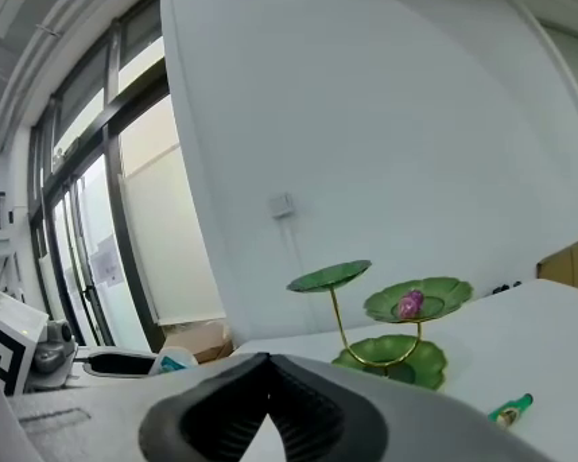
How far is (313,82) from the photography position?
2.564 feet

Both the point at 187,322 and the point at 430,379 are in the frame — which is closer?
the point at 430,379

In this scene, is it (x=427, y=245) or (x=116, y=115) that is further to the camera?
(x=116, y=115)

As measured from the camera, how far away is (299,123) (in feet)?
2.600

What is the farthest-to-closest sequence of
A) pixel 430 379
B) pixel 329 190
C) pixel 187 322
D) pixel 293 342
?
pixel 187 322, pixel 329 190, pixel 293 342, pixel 430 379

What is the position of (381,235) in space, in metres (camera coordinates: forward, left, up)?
(0.739, -0.348, -0.010)

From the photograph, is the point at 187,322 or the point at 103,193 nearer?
the point at 187,322

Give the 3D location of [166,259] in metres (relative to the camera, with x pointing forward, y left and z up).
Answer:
(1.274, 0.866, -0.188)

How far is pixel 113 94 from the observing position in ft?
4.533

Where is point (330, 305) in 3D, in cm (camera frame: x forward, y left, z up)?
(76.8, -17.0, -28.9)

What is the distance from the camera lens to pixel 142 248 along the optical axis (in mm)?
1329

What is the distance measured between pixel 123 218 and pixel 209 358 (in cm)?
136.9

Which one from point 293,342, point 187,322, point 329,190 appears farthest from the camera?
point 187,322

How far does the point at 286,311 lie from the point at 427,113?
999mm

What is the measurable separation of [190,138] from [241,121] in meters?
0.256

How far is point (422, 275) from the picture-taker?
70.8cm

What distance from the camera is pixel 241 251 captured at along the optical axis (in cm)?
83.2

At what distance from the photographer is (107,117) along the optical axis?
50.83 inches

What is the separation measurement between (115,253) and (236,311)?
1.347m

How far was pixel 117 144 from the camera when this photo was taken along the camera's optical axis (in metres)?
1.391

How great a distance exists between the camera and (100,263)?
1.395 m

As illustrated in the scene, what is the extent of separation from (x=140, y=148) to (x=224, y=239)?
1270 mm

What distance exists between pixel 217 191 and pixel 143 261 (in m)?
1.025
